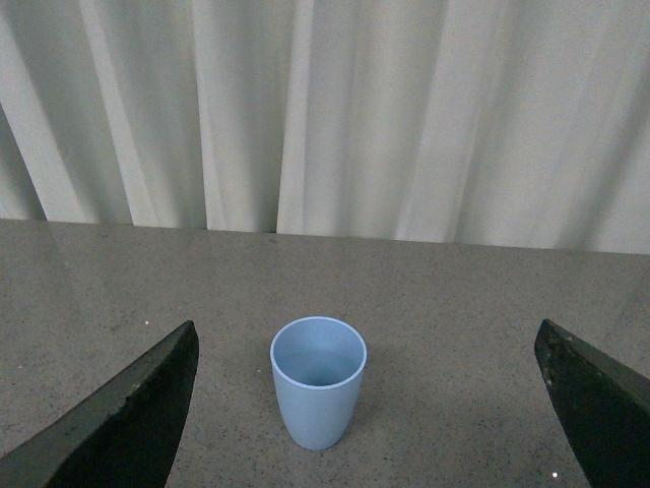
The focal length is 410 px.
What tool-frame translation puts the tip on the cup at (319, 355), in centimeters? left 1, down 21 and forward 21
